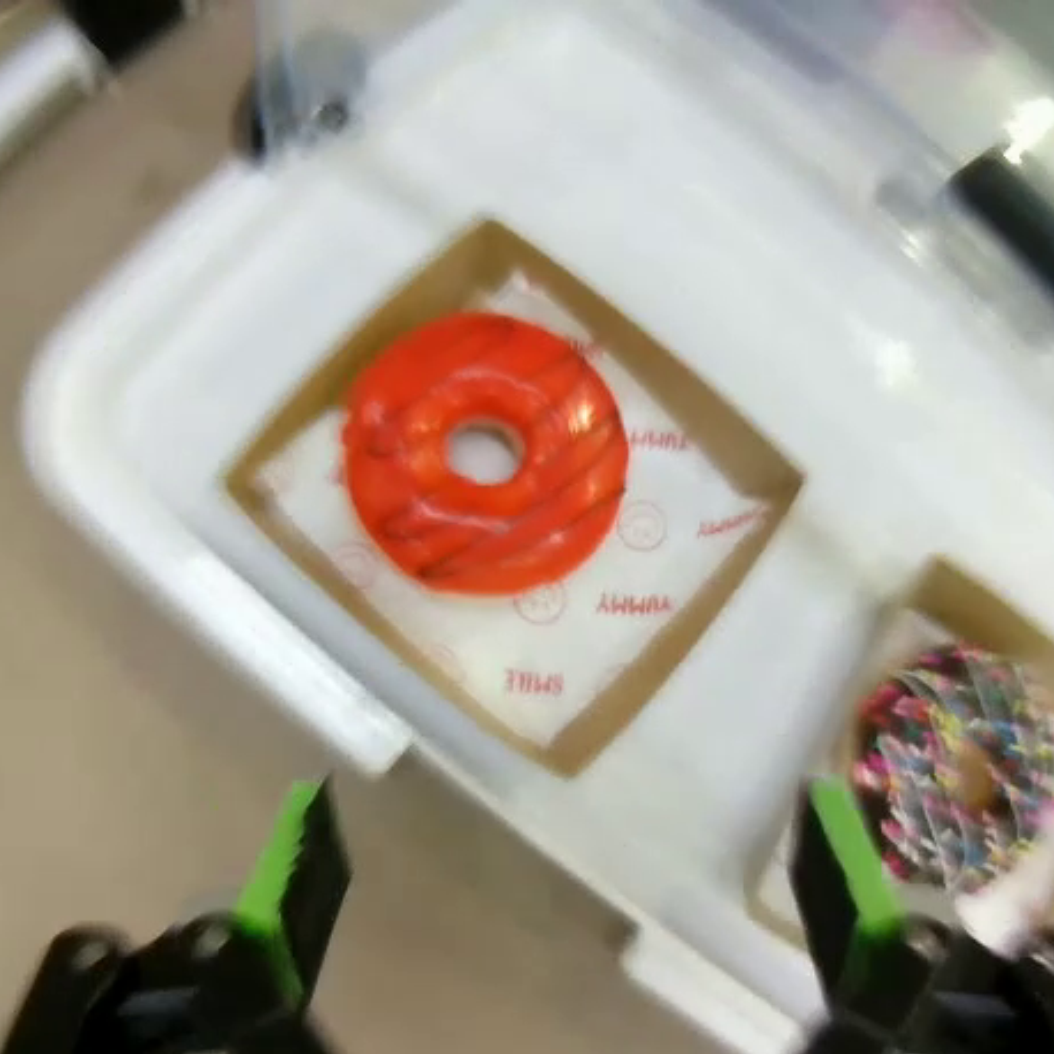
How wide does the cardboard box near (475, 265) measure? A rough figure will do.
15 cm
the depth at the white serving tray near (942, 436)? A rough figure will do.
31 cm
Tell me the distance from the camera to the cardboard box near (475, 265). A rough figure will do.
27 cm
